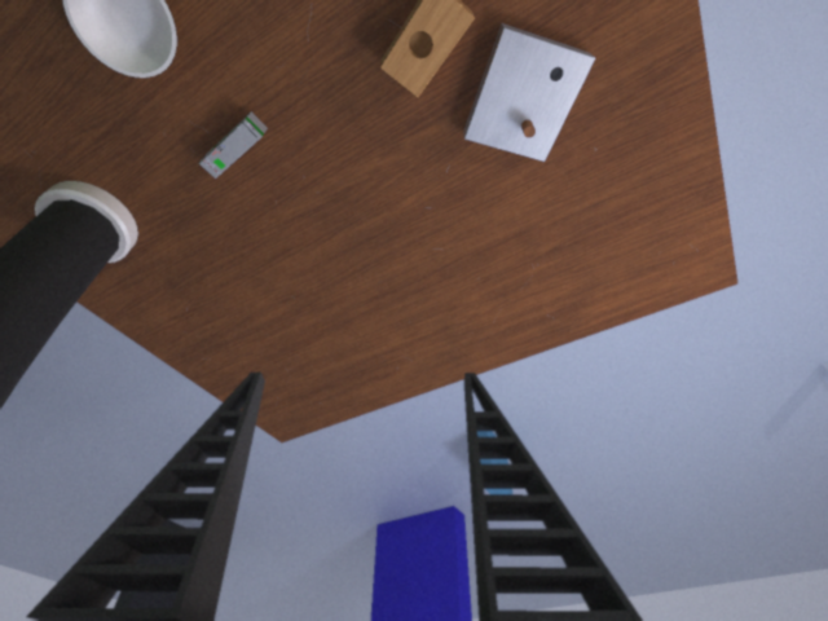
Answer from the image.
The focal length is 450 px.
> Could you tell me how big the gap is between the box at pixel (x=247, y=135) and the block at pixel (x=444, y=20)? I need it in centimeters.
12.3 cm
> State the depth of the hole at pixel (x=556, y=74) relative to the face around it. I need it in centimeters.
1.4 cm
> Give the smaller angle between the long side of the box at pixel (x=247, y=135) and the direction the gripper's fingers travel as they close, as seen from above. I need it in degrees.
37 deg
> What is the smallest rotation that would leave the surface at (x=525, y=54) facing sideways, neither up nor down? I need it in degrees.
90 deg
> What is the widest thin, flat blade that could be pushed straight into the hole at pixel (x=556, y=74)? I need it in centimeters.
1.1 cm
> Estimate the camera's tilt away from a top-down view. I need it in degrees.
43 deg
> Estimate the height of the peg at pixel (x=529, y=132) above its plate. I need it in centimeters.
1.6 cm
